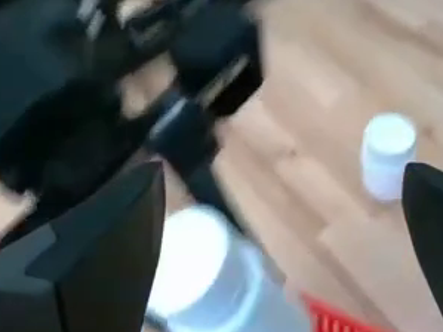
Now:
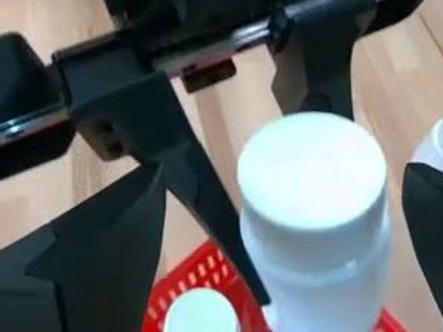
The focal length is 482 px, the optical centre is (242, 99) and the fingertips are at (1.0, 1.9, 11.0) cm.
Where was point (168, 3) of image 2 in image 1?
[53, 177]
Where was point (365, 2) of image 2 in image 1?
[199, 104]
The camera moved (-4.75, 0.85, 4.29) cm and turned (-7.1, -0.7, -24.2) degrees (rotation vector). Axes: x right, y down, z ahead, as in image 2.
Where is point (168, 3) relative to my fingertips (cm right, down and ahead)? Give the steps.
In image 1: (53, 177)
Lens distortion: small
With the camera's turn undone = (53, 177) rotated by (7.1, 0.7, 24.2) degrees = (57, 36)
Parallax in x = 57 - 168 = -111 px
Pixels from centre = 57 - 242 = -185 px
Depth = (focal length · move right - pixels from centre · move ahead) / parallax = (482 · (-4.75) - (-185) · 4.29) / (-111) = (-2289.5 - (-793.65)) / (-111) = -1495.85 / (-111) = 13.5 cm
Right of the camera = (x - centre x) · depth / focal length = (168 - 242) · 13.5 / 482 = -2.1 cm
Down from the camera = (y - centre y) · depth / focal length = (3 - 99) · 13.5 / 482 = -2.7 cm
Offset = (right, down, depth) - fingertips = (-2.1, -2.7, 13.5) - (1.0, 1.9, 11.0) = (-3.1, -4.6, 2.5) cm
Between the fingers? no
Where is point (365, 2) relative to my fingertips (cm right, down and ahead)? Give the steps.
In image 1: (199, 104)
Lens distortion: small
With the camera's turn undone = (199, 104) rotated by (7.1, 0.7, 24.2) degrees = (219, 29)
Parallax in x = 219 - 365 = -146 px
Pixels from centre = 219 - 242 = -23 px
Depth = (focal length · move right - pixels from centre · move ahead) / parallax = (482 · (-4.75) - (-23) · 4.29) / (-146) = (-2289.5 - (-98.67)) / (-146) = -2190.83 / (-146) = 15.0 cm
Right of the camera = (x - centre x) · depth / focal length = (365 - 242) · 15.0 / 482 = 3.8 cm
Down from the camera = (y - centre y) · depth / focal length = (2 - 99) · 15.0 / 482 = -3.0 cm
Offset = (right, down, depth) - fingertips = (3.8, -3.0, 15.0) - (1.0, 1.9, 11.0) = (2.8, -4.9, 4.0) cm
Between the fingers? no
